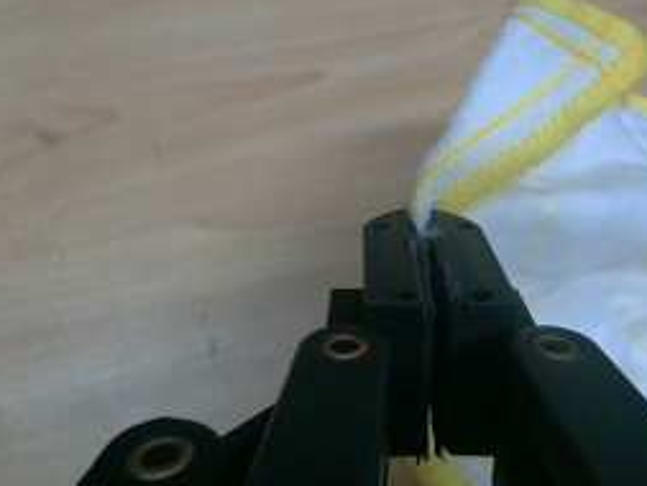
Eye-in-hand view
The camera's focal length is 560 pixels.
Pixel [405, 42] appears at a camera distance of 21.7 cm.
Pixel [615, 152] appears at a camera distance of 16.7 cm.
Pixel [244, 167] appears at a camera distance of 18.1 cm.
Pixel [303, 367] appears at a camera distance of 6.9 cm.
